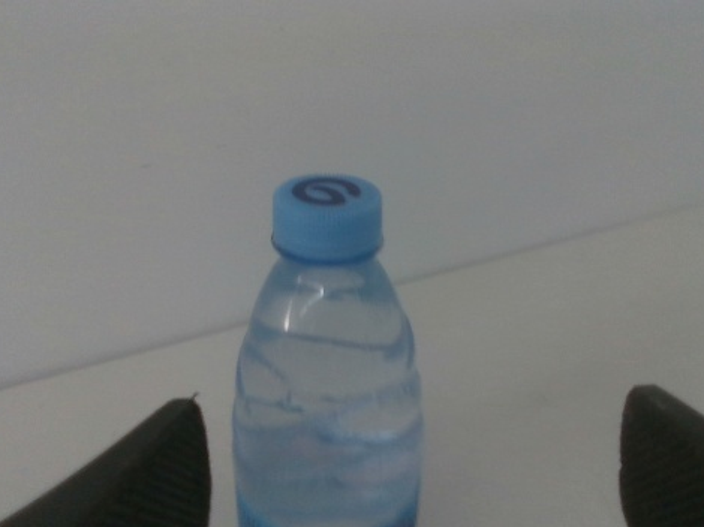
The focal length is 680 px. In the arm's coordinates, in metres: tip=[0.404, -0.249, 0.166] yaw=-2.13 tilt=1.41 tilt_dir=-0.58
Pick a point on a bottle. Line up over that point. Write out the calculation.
Bottle: pixel (327, 412)
Where the gripper would land: below the image
Offset right in the image ~ -0.018 m
Offset up in the image ~ 0.082 m
Image right, in the arm's axes = (cos(yaw), sin(yaw)) = (cos(-2.13), sin(-2.13)) = (-0.531, -0.848)
Image up, in the arm's axes = (-sin(yaw), cos(yaw)) = (0.848, -0.531)
Move = offset right * image right + offset up * image up = -0.018 * (-0.531, -0.848) + 0.082 * (0.848, -0.531) = (0.079, -0.028) m
Target = tip + move = (0.404, -0.249) + (0.079, -0.028) = (0.483, -0.277) m
Distance to move = sqrt(0.079**2 + (-0.028)**2) = 0.084 m
Lined up already (within 0.02 m)? 0.084 >= 0.02, so no
